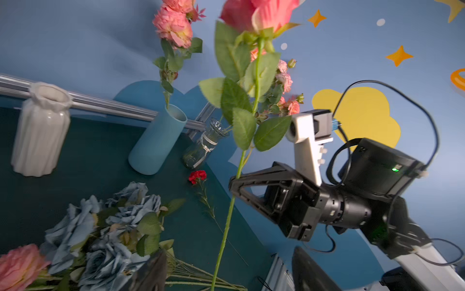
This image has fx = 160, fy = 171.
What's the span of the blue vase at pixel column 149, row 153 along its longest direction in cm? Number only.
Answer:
21.4
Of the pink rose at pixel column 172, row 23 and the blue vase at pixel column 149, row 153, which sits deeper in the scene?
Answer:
blue vase
